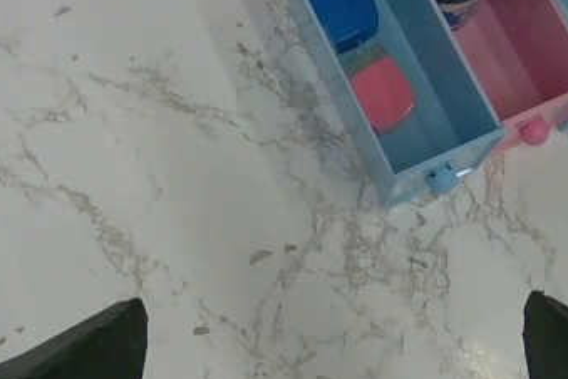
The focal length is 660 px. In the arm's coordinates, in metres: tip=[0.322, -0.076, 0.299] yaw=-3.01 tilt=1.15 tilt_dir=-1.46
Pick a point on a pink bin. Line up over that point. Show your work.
Pink bin: at (528, 61)
Spot straight below the gripper: (310, 376)
Gap right in the picture ≈ 0.154 m
Gap up in the picture ≈ 0.222 m
Picture right, in the arm's axes = (cos(yaw), sin(yaw)) = (cos(-3.01), sin(-3.01)) = (-0.991, -0.131)
Picture up, in the arm's axes = (-sin(yaw), cos(yaw)) = (0.131, -0.991)
Move = gap right · picture right + gap up · picture up = 0.154 · (-0.991, -0.131) + 0.222 · (0.131, -0.991) = (-0.124, -0.240) m
New position = tip + move = (0.322, -0.076) + (-0.124, -0.240) = (0.198, -0.316) m
Distance to move = √((-0.124)² + (-0.240)²) = 0.270 m
Lined up before the move (within 0.02 m)? 0.270 ≥ 0.02, so no
